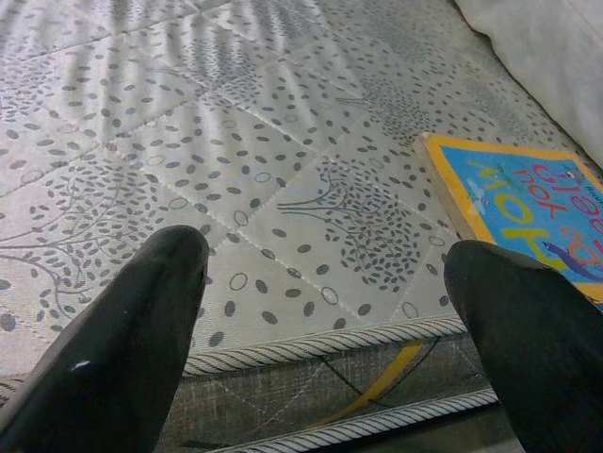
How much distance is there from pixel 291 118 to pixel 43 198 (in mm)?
176

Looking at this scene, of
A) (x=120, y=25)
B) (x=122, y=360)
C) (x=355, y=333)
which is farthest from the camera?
(x=120, y=25)

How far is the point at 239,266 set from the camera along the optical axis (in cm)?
20.8

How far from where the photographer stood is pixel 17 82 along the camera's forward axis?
0.829 feet

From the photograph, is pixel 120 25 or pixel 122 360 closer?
pixel 122 360

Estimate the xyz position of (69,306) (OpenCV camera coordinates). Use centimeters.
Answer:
(-10.8, 3.7, 17.5)

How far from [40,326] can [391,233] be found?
19.6 cm

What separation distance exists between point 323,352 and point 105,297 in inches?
5.74

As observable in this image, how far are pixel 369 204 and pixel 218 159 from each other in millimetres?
107

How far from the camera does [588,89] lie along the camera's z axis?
0.39 metres

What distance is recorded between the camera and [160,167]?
0.24 m

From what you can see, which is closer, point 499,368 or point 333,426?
point 499,368

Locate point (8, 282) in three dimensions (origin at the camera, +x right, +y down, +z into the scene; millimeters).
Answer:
(-136, 26, 174)

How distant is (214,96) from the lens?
294 millimetres

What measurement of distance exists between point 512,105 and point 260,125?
31.5cm

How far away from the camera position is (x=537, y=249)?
0.873ft

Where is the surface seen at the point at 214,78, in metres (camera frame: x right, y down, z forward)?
(-0.073, -0.119, 0.308)

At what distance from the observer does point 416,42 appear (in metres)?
0.47

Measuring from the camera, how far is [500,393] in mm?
79

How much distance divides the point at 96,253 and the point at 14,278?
0.115 ft

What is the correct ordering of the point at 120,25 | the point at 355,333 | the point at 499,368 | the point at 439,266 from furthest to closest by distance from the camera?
1. the point at 120,25
2. the point at 439,266
3. the point at 355,333
4. the point at 499,368

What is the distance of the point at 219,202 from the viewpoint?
0.23 m

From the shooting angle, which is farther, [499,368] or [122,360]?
[499,368]
